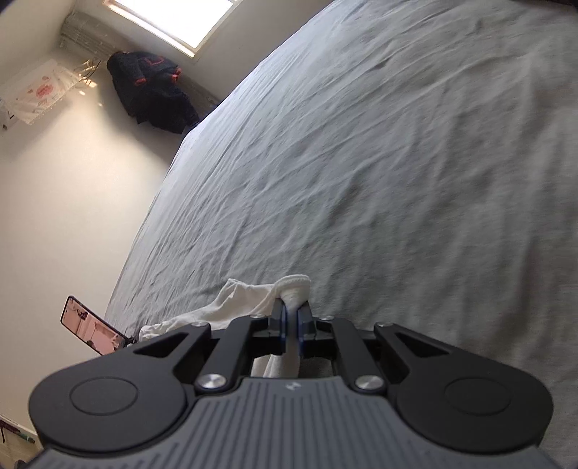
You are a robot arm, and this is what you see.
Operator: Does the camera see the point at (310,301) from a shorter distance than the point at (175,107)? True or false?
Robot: True.
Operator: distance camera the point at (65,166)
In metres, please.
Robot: Approx. 1.51 m.
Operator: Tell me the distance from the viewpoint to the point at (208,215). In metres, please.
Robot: Approx. 0.47 m.
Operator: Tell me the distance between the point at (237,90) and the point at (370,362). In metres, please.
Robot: Approx. 1.47 m.
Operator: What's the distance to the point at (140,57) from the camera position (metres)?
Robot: Approx. 1.81 m.
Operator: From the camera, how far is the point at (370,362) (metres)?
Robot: Approx. 0.06 m.
